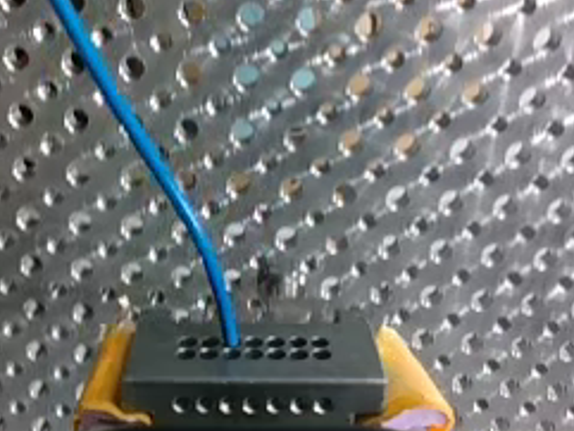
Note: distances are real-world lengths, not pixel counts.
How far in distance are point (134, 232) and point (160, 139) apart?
41 millimetres

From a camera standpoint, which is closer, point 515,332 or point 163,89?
point 163,89

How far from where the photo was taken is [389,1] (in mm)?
247

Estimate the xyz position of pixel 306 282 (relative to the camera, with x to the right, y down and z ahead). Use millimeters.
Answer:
(8, 27, 288)

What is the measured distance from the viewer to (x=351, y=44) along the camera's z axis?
25.2cm

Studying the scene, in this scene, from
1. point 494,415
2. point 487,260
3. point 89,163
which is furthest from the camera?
point 494,415

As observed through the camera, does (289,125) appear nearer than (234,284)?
Yes

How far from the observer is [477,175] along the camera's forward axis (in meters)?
0.272

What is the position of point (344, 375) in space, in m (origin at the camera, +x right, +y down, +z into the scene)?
(0.009, 0.025, 0.111)

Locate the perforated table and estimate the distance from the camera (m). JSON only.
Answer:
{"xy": [508, 182], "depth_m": 0.273}

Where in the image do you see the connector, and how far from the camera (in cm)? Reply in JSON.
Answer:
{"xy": [253, 365], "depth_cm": 11.3}

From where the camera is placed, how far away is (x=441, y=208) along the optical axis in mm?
277

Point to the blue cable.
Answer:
(141, 146)

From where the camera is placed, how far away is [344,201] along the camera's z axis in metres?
0.274

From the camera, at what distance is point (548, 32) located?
9.94 inches

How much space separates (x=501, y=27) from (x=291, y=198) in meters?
0.093

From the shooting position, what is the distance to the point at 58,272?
0.931 ft

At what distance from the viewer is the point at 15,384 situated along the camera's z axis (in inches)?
11.99

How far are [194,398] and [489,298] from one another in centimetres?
20.8

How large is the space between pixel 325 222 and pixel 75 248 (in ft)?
0.326
